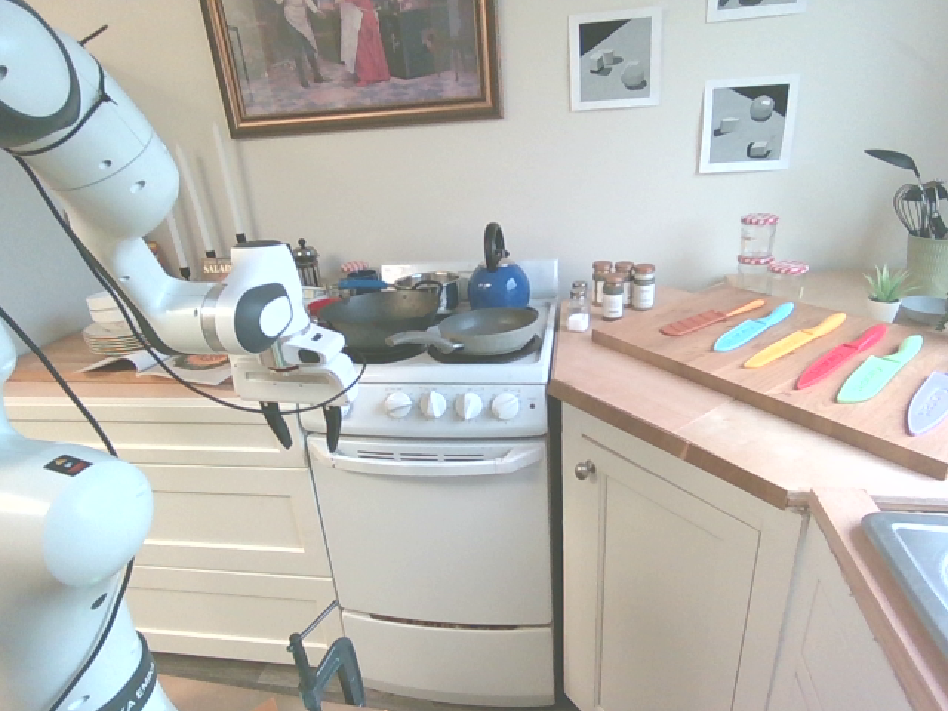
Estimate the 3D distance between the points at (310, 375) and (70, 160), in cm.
43.6
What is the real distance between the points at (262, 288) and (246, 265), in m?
0.042
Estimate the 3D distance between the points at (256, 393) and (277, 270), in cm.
22.7
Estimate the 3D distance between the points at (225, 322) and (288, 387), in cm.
20.0
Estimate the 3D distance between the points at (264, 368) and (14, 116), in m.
0.540
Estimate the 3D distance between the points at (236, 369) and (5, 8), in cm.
58.9
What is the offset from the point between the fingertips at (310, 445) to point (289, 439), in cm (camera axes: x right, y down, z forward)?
-3.8, -0.8, 1.0
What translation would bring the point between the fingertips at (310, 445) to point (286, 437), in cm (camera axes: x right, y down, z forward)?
-4.0, -1.2, 0.1
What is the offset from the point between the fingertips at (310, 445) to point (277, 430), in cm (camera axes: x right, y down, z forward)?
-5.0, -2.6, -1.3
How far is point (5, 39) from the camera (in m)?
0.361
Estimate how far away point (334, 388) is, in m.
0.871
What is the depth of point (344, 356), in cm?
87.4
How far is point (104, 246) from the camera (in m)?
0.602
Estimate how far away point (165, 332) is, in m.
0.737
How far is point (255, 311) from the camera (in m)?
0.722
